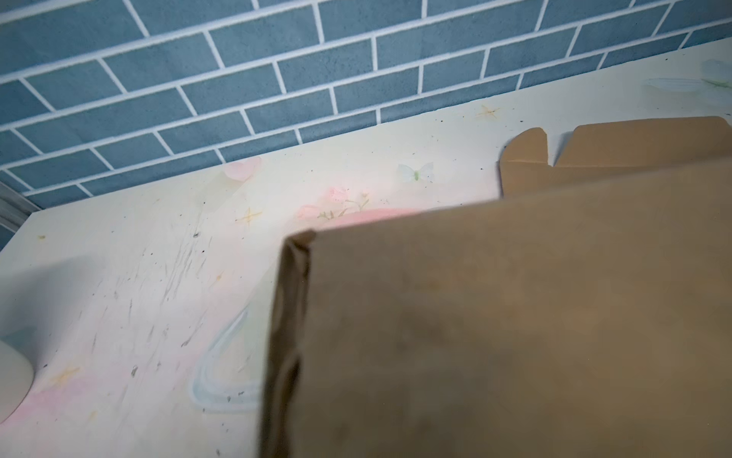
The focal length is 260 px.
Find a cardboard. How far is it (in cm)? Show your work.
Pixel: (611, 148)
Endpoints: (610, 122), (620, 174)
Size in the image = √((620 - 610)² + (174 - 122)²) = 53 px
True size ≈ 5.5 cm
Distance from the camera = focal length × true size / size in the image = 260 × 5.5 / 53 = 27.0 cm
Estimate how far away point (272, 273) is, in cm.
24.3
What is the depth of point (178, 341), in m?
0.219
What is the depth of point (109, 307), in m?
0.252
